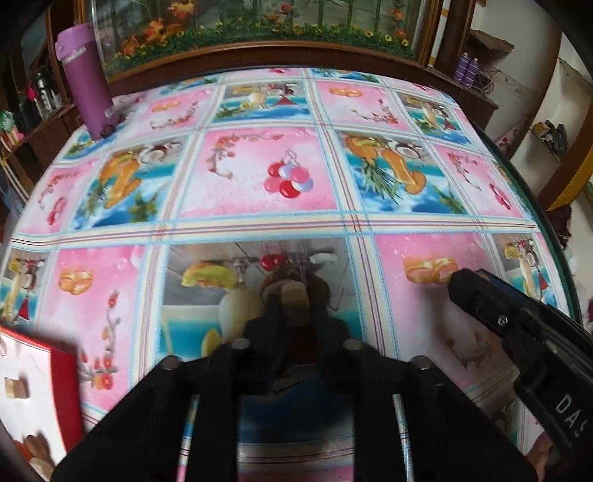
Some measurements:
the tan chunk seen at 292,296 depth (from camera): 12.1 cm
the spot at pixel 368,225 camera distance: 16.1 cm
depth to the spot at pixel 206,147: 20.5 cm
the spot at pixel 159,72 vs the spot at pixel 392,137 nearer camera: The spot at pixel 392,137
the spot at pixel 138,191 depth value: 17.1 cm
the spot at pixel 232,56 depth: 73.5 cm
estimated depth of the spot at pixel 261,228: 15.5 cm
the tan chunk seen at 292,296 to the spot at pixel 206,147 straight line: 17.6 cm
